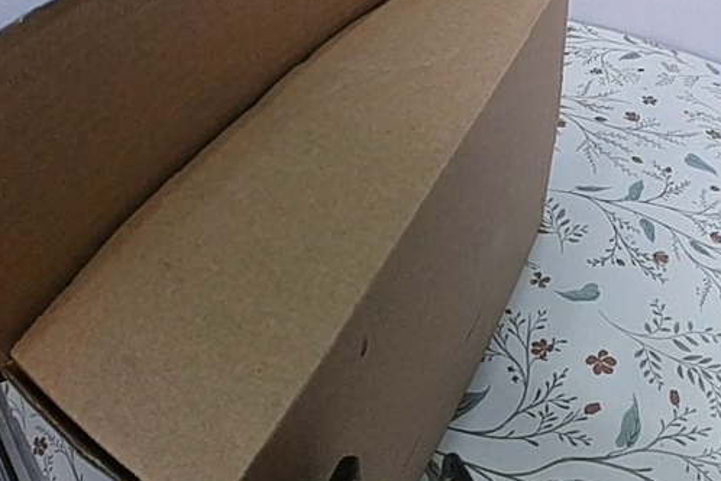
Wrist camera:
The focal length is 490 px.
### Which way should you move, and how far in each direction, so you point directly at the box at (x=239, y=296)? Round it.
Shift it 0.03 meters left and 0.04 meters up.

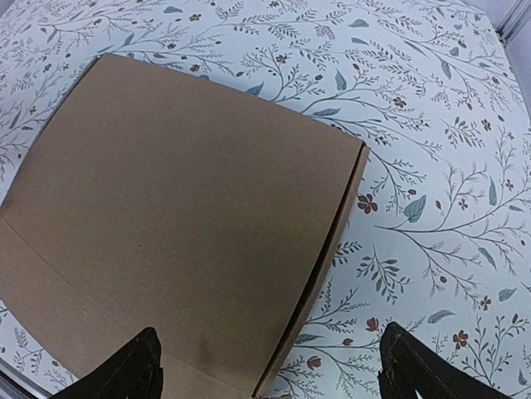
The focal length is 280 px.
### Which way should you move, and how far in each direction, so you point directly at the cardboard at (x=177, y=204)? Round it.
Shift it 0.06 meters left and 0.01 meters up.

